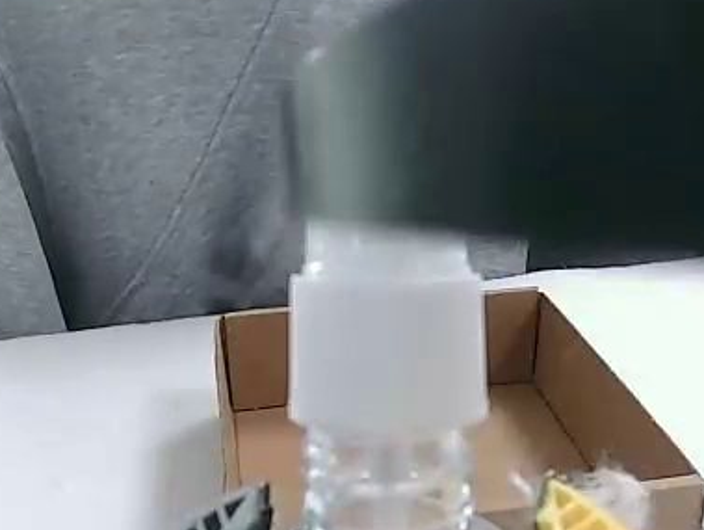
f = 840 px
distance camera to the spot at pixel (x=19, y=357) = 47.0 cm
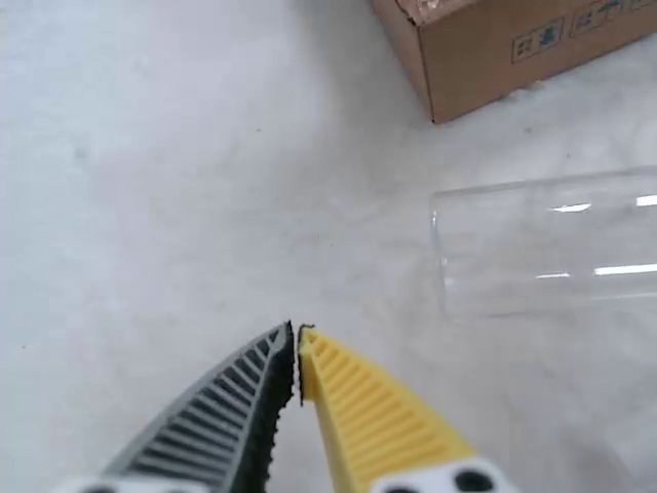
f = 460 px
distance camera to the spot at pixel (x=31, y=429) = 23.2 cm
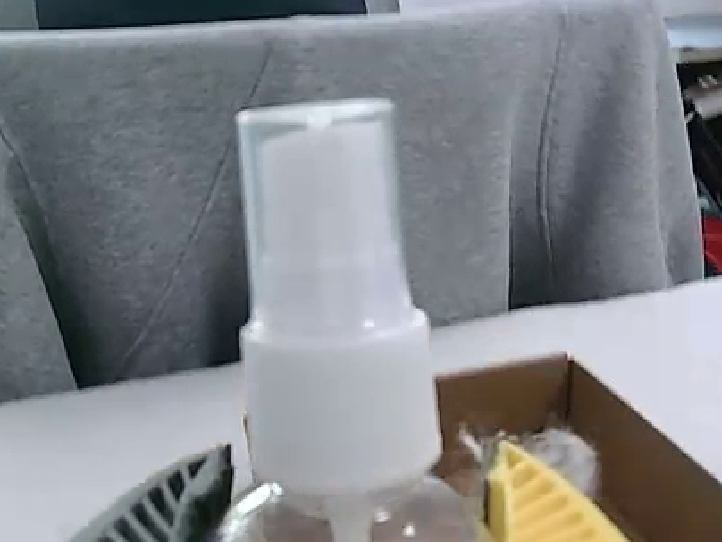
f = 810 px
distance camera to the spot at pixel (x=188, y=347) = 53.1 cm
